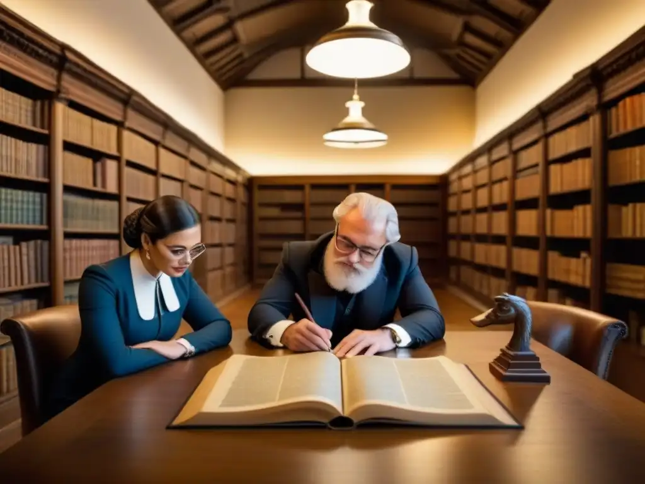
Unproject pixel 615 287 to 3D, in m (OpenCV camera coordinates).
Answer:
(2.05, 0.31, 4.04)

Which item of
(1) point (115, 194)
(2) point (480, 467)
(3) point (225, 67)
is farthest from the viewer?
(3) point (225, 67)

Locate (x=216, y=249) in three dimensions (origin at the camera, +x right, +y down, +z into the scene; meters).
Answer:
(-1.45, 0.10, 7.92)

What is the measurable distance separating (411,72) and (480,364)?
30.5ft

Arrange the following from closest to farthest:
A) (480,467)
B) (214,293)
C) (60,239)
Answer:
1. (480,467)
2. (60,239)
3. (214,293)

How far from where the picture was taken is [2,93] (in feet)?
10.4

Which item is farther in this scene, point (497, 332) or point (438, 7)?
point (438, 7)

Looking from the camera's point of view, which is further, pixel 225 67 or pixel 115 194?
pixel 225 67

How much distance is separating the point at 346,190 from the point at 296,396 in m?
9.20

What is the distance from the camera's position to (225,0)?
6.96 m

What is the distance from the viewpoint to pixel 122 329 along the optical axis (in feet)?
5.81

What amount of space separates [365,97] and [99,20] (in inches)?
237

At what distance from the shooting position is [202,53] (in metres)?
8.15

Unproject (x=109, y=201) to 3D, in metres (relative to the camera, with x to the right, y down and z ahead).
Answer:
(-1.66, -0.31, 4.50)

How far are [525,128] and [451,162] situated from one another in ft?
14.2

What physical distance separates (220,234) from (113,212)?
3609mm

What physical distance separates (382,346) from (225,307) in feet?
20.1

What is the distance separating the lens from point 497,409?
115 centimetres

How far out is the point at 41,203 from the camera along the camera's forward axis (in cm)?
357

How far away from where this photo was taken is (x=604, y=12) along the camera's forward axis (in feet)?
16.1

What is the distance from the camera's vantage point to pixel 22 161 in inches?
132

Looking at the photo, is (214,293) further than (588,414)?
Yes

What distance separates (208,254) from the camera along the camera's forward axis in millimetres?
7340
